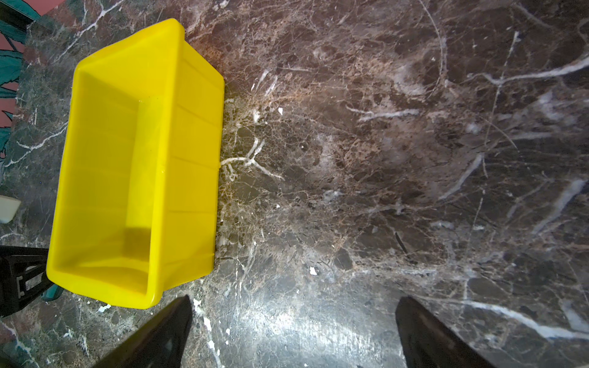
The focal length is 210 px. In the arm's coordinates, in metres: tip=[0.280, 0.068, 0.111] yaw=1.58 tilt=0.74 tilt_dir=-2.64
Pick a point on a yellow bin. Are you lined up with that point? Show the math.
Yellow bin: at (127, 159)
Spot straight below the gripper: (332, 267)
Error right in the picture ≈ -0.269 m
Error up in the picture ≈ 0.117 m
Picture right, in the arm's axes = (cos(yaw), sin(yaw)) = (cos(1.58), sin(1.58)) = (-0.009, 1.000)
Picture up, in the arm's axes = (-sin(yaw), cos(yaw)) = (-1.000, -0.009)
Move = error right × picture right + error up × picture up = -0.269 × (-0.009, 1.000) + 0.117 × (-1.000, -0.009) = (-0.115, -0.270) m
Goal = tip + move = (0.280, 0.068) + (-0.115, -0.270) = (0.165, -0.202) m
Distance to move = √((-0.115)² + (-0.270)²) = 0.293 m
Lined up (within 0.02 m)? 0.293 ≥ 0.02, so no
